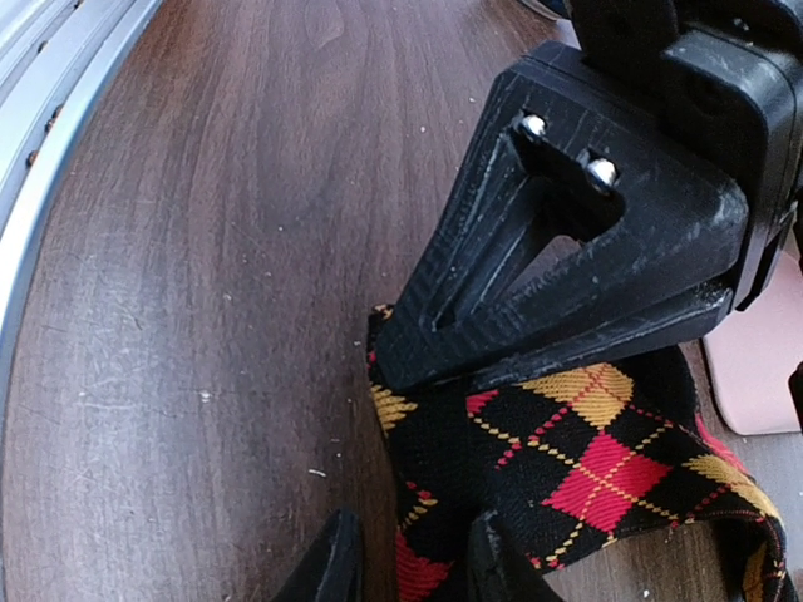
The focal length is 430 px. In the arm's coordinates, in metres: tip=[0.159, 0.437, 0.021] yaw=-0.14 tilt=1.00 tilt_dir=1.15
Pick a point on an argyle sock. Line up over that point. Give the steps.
Argyle sock: pixel (592, 457)
Going straight down, the gripper lands at: (414, 526)
Error right in the image ~ 0.065 m
Error up in the image ~ 0.017 m
Image right, in the arm's axes = (cos(yaw), sin(yaw)) = (cos(-0.14), sin(-0.14)) = (0.990, -0.140)
Image up, in the arm's axes = (-sin(yaw), cos(yaw)) = (0.140, 0.990)
Move = error right * image right + error up * image up = 0.065 * (0.990, -0.140) + 0.017 * (0.140, 0.990) = (0.067, 0.008) m
New position = tip + move = (0.159, 0.437) + (0.067, 0.008) = (0.226, 0.445) m
Length of the move = sqrt(0.067**2 + 0.008**2) = 0.067 m
Lined up already (within 0.02 m)? 0.067 >= 0.02, so no
